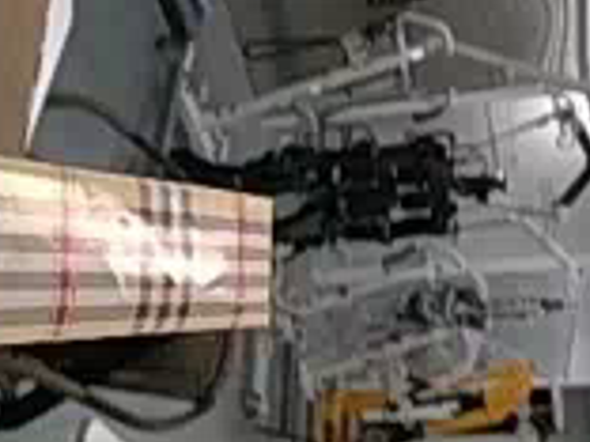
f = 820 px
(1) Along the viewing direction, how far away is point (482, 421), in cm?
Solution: 639.2
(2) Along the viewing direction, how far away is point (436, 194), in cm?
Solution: 317.5
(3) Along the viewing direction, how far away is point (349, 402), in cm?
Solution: 670.5
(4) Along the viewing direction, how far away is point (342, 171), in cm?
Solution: 315.5
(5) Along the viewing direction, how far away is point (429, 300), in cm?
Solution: 416.4
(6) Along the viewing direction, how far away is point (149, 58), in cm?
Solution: 336.2
